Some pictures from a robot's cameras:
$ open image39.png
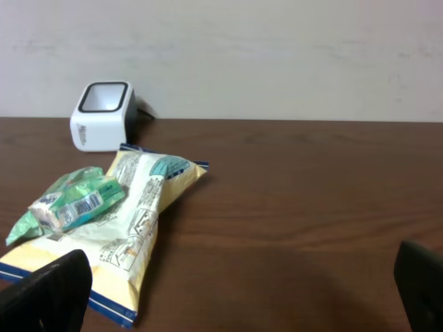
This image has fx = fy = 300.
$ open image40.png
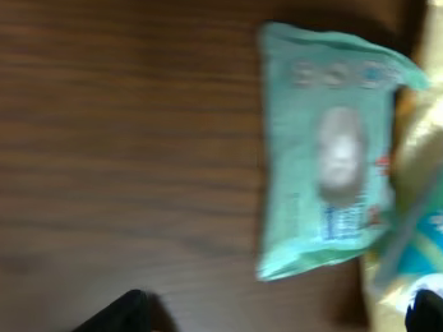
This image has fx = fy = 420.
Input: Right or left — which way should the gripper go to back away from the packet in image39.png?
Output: right
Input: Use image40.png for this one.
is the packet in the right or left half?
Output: right
